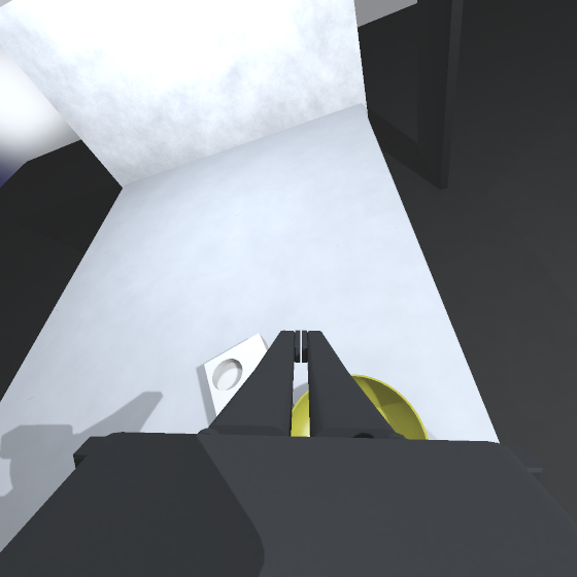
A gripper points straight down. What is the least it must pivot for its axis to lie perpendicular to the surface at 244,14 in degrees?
90

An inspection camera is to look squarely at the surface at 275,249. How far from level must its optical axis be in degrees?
90

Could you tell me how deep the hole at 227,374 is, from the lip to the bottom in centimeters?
1.1

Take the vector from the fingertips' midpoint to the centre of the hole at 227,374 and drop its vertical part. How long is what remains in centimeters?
17.2

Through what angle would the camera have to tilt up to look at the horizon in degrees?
48

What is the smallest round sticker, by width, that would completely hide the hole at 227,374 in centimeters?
4.1

